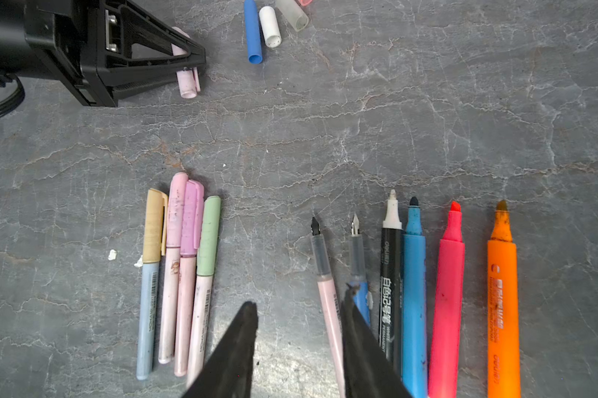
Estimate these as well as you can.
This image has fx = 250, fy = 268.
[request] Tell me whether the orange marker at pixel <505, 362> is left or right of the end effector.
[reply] Right, judging by the image.
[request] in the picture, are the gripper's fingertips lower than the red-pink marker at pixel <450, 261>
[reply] Yep.
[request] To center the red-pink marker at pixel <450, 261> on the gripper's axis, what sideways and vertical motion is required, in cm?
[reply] The gripper should go 10.3 cm right and 3.3 cm down.
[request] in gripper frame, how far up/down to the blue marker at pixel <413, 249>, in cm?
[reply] For the arm to point straight at the blue marker at pixel <413, 249>, its up/down shift in the gripper's own frame is 3.0 cm down.
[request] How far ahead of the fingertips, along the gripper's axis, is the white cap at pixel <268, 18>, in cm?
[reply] Roughly 20.1 cm.
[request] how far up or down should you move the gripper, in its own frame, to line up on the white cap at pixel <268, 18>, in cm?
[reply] In gripper coordinates, the vertical correction needed to align with the white cap at pixel <268, 18> is 10.6 cm up.
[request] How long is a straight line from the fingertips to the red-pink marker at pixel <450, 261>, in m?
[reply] It's 0.125 m.
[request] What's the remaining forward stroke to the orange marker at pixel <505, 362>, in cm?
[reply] About 2.5 cm, forward only.
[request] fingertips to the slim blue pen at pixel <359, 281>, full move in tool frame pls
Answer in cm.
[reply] Using the gripper's own axes, the move from the fingertips to the slim blue pen at pixel <359, 281> is 4.6 cm right, 5.2 cm down and 6.4 cm forward.
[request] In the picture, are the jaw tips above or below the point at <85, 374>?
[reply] The jaw tips appear above the point at <85, 374> in the picture.
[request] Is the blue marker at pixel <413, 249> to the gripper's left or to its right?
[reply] I'd say right.
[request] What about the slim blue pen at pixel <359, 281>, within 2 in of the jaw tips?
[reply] Nope
